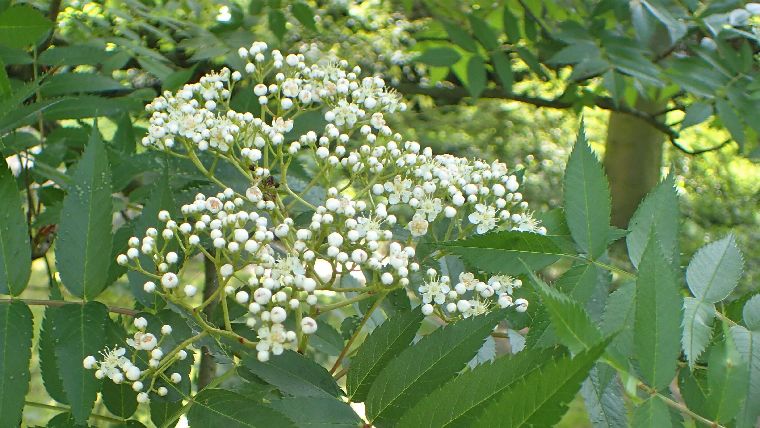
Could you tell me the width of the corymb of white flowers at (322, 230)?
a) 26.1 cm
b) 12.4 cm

b)

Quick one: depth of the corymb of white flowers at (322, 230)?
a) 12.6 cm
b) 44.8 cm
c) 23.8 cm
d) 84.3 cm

c)

